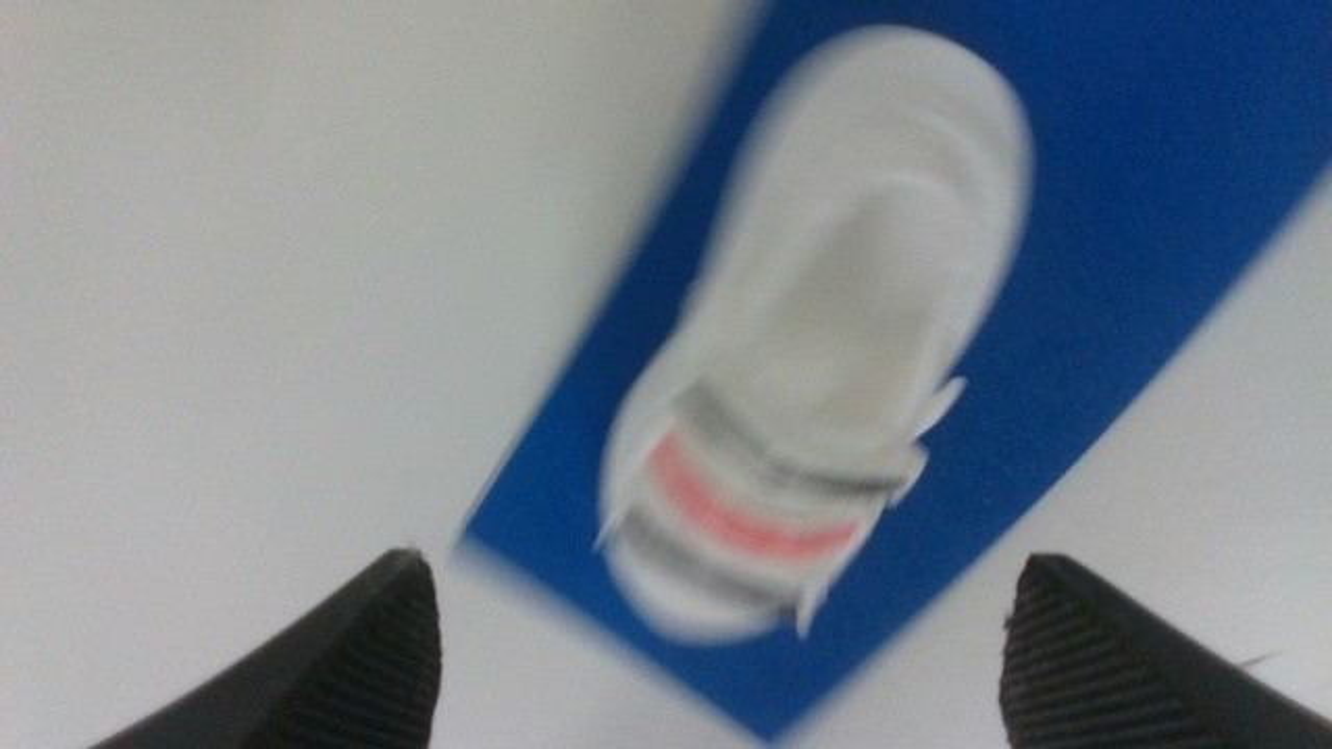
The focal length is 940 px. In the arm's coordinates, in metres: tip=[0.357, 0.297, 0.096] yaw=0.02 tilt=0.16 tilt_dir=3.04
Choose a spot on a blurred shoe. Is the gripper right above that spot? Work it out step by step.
Blurred shoe: at (835, 331)
Going straight down, the gripper lands at: (758, 405)
Error right in the image ≈ 0.014 m
Error up in the image ≈ 0.018 m
Image right, in the arm's axes = (cos(yaw), sin(yaw)) = (cos(0.02), sin(0.02)) = (1.000, 0.020)
Image up, in the arm's axes = (-sin(yaw), cos(yaw)) = (-0.020, 1.000)
Move = error right × image right + error up × image up = 0.014 × (1.000, 0.020) + 0.018 × (-0.020, 1.000) = (0.014, 0.018) m
Target = tip + move = (0.357, 0.297) + (0.014, 0.018) = (0.371, 0.315) m
Distance to move = √(0.014² + 0.018²) = 0.023 m
Lined up (within 0.02 m)? 0.023 ≥ 0.02, so no
